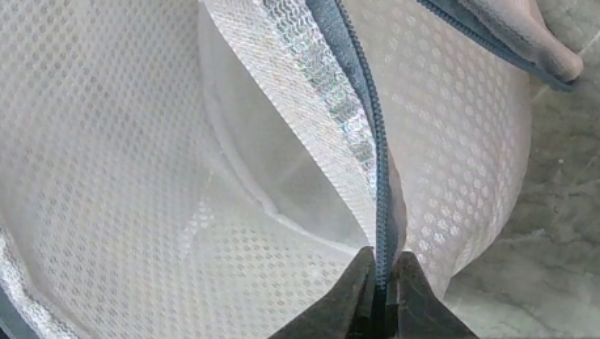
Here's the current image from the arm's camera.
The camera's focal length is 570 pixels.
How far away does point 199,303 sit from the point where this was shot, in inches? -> 8.5 in
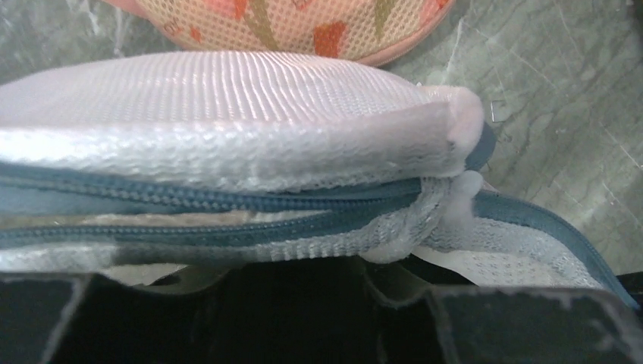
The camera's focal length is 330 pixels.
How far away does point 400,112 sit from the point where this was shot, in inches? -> 3.0 in
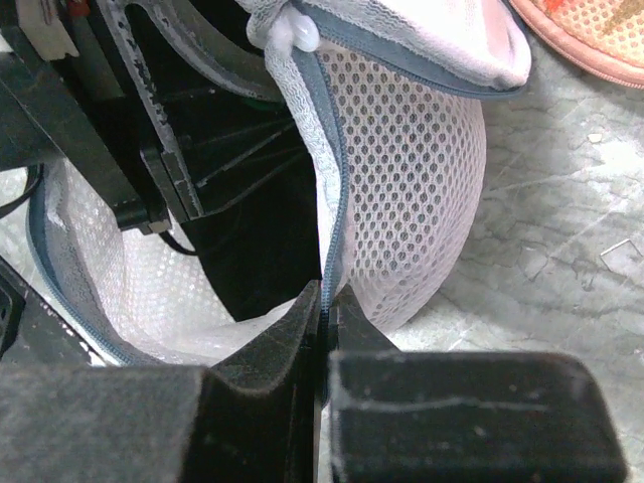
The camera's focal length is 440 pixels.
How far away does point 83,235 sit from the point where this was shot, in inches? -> 7.4 in
